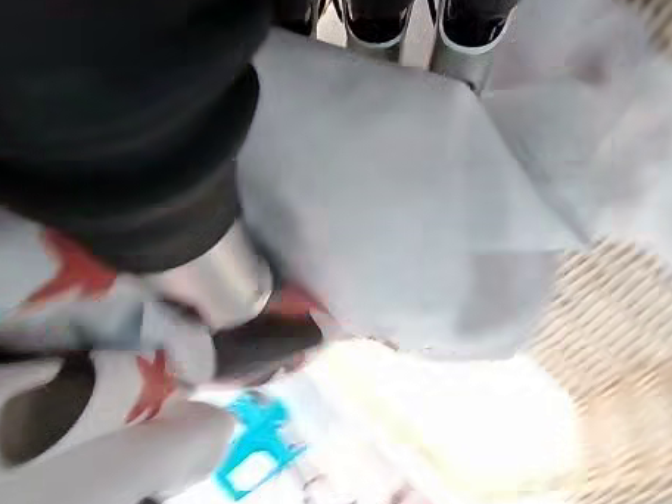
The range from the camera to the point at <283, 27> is 110 mm.
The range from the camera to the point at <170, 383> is 114 mm.
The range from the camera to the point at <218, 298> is 94 mm.
